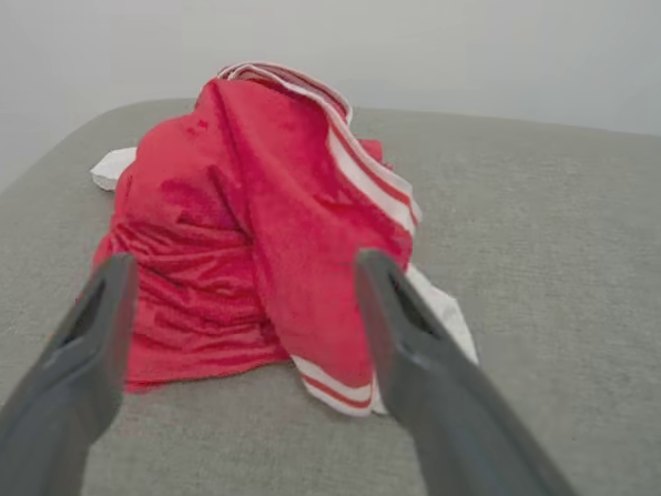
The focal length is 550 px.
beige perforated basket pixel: beige perforated basket not found
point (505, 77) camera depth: 59.9 centimetres
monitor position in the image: not found
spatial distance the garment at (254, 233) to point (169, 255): 4.1 centimetres
